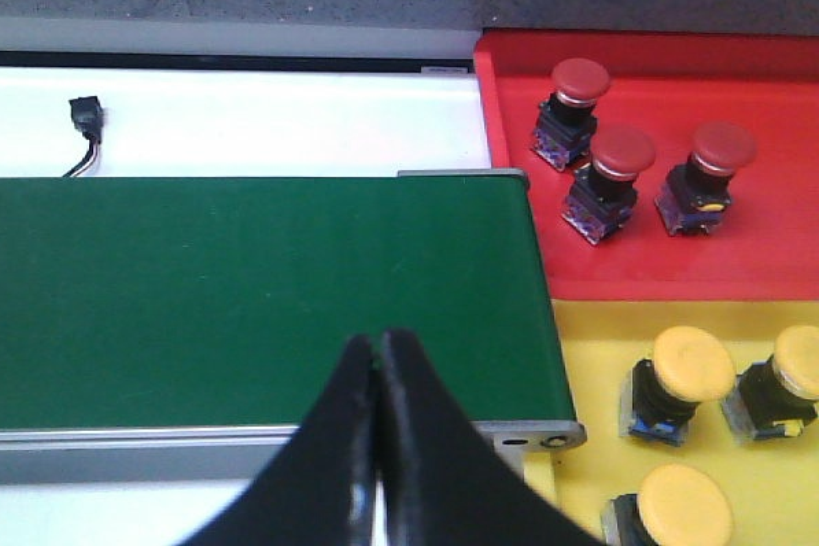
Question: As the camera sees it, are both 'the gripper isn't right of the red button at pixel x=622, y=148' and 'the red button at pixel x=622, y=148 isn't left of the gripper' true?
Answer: yes

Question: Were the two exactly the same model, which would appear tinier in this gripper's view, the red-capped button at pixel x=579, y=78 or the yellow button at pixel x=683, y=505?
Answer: the red-capped button

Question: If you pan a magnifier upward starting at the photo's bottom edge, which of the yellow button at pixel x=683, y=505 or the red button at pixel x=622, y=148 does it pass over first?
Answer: the yellow button

